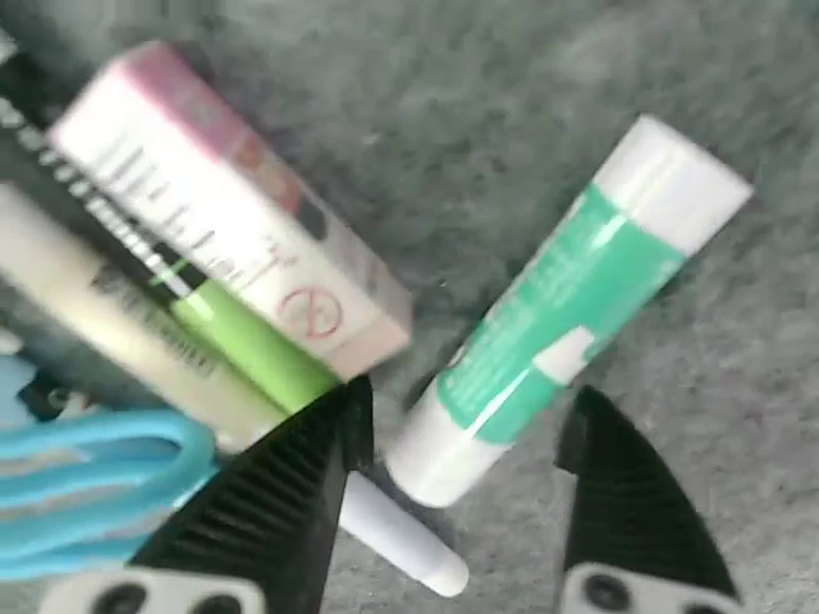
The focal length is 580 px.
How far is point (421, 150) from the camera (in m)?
0.097
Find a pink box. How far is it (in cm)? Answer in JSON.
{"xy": [229, 205], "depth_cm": 8.6}
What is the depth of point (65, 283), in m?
0.095
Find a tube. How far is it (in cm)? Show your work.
Pixel: (562, 296)
Opposite edges: (398, 486), (702, 148)
Size in the image = sqrt((702 - 398)^2 + (486 - 148)^2) = 455 px
Physical size: about 8.2 cm
Distance = focal length * physical size / size in the image = 580 * 8.2 / 455 = 10.5 cm
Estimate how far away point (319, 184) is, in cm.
10.0
